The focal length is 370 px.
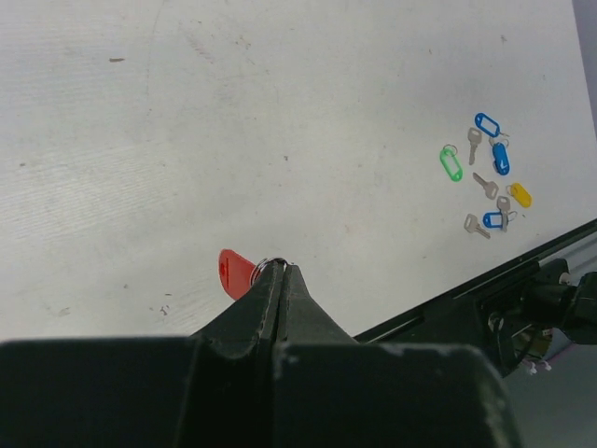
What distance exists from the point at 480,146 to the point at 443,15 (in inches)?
7.22

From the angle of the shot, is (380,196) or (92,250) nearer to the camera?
(92,250)

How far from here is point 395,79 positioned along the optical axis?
45.8 cm

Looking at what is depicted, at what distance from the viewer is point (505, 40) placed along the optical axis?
0.53 metres

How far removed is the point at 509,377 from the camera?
54.2 centimetres

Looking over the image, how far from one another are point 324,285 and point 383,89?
250 mm

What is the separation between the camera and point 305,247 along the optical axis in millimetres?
410

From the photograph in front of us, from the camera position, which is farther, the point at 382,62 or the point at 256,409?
the point at 382,62

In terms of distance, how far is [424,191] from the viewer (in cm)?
47.6

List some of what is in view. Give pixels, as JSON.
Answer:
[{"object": "keyring", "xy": [236, 273]}]

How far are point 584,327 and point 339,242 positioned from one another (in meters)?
0.32

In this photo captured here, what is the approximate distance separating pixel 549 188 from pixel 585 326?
23.0 cm

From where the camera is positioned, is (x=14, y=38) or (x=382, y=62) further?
(x=382, y=62)

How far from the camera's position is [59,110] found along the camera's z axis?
318mm

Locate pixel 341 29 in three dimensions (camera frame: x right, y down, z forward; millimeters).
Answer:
(53, -233, 428)

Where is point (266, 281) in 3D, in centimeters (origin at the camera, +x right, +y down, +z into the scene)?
(-1.0, 1.7, 11.9)

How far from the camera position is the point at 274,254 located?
1.299 ft

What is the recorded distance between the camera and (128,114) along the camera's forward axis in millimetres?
339
